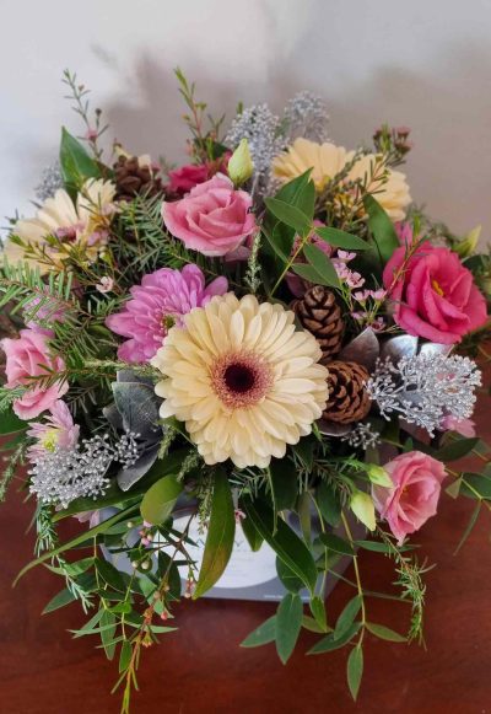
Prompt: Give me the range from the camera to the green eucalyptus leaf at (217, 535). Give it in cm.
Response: 54 cm

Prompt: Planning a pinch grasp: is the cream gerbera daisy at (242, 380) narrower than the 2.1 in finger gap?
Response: no

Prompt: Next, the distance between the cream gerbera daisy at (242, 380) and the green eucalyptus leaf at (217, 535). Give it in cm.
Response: 8 cm

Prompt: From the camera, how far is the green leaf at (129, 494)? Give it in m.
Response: 0.56 m

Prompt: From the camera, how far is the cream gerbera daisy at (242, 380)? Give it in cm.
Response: 54 cm

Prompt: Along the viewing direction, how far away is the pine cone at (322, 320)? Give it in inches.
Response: 22 in

